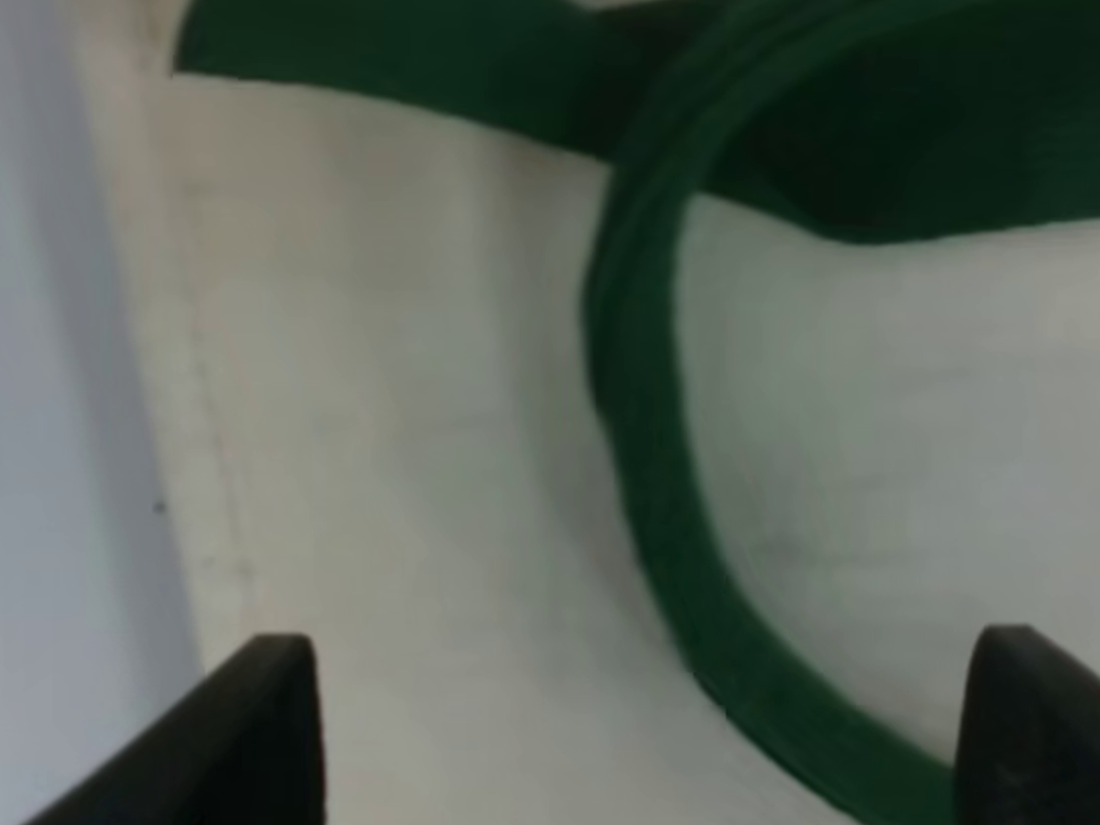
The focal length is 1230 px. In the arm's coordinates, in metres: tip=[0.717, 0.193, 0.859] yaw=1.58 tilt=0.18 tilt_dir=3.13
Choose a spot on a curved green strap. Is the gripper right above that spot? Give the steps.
Curved green strap: pixel (645, 431)
Going straight down, the gripper lands at: (621, 466)
Error right in the picture ≈ 0.004 m
Error up in the picture ≈ 0.007 m
Picture right, in the arm's axes = (cos(yaw), sin(yaw)) = (cos(1.58), sin(1.58)) = (-0.009, 1.000)
Picture up, in the arm's axes = (-sin(yaw), cos(yaw)) = (-1.000, -0.009)
Move = error right × picture right + error up × picture up = 0.004 × (-0.009, 1.000) + 0.007 × (-1.000, -0.009) = (-0.007, 0.004) m
Target = tip + move = (0.717, 0.193) + (-0.007, 0.004) = (0.710, 0.197) m
Distance to move = √((-0.007)² + 0.004²) = 0.008 m
Lined up (within 0.02 m)? 0.008 < 0.02, so yes
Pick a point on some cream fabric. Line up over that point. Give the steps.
Cream fabric: pixel (415, 431)
Going straight down, the gripper lands at: (621, 466)
Error right in the picture ≈ -0.036 m
Error up in the picture ≈ 0.006 m
Picture right, in the arm's axes = (cos(yaw), sin(yaw)) = (cos(1.58), sin(1.58)) = (-0.009, 1.000)
Picture up, in the arm's axes = (-sin(yaw), cos(yaw)) = (-1.000, -0.009)
Move = error right × picture right + error up × picture up = -0.036 × (-0.009, 1.000) + 0.006 × (-1.000, -0.009) = (-0.006, -0.036) m
Target = tip + move = (0.717, 0.193) + (-0.006, -0.036) = (0.711, 0.157) m
Distance to move = √((-0.006)² + (-0.036)²) = 0.036 m
Already lined up (within 0.02 m)? 0.036 ≥ 0.02, so no
